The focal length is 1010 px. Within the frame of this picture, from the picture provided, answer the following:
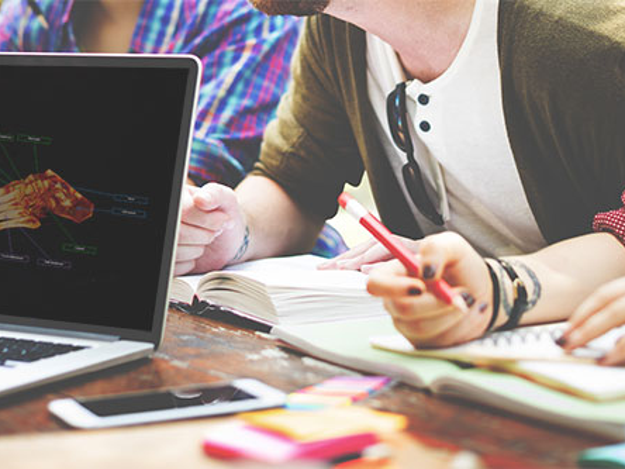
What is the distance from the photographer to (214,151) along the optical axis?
5.30 feet

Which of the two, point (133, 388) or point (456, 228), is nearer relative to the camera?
point (133, 388)

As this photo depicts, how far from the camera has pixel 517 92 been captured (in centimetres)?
122

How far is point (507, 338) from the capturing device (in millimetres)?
778

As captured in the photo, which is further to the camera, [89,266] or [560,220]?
[560,220]

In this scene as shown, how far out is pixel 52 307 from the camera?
0.83m

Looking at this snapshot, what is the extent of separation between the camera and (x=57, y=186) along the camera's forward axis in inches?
33.8

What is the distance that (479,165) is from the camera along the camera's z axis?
1.31 meters

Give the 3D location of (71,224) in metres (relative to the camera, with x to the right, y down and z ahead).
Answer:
(-0.20, -0.01, 0.85)

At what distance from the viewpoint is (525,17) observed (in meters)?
1.19

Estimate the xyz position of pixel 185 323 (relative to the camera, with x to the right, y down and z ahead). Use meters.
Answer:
(-0.12, 0.08, 0.94)

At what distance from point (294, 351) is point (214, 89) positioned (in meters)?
0.93

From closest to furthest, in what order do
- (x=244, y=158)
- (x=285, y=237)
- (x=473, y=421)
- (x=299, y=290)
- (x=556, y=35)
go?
(x=473, y=421)
(x=299, y=290)
(x=556, y=35)
(x=285, y=237)
(x=244, y=158)

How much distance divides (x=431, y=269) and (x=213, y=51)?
1065 mm

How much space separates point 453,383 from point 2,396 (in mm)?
304

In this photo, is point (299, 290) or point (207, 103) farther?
point (207, 103)

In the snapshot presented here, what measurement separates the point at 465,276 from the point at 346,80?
67 centimetres

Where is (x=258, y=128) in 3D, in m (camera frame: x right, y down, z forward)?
(-0.09, -0.18, 1.68)

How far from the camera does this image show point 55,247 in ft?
2.77

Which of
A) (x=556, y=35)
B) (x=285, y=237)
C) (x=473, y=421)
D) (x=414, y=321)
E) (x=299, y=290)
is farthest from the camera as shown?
(x=285, y=237)

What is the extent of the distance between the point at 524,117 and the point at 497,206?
152 millimetres

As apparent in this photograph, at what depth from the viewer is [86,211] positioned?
844 mm

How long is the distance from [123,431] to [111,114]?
362 mm
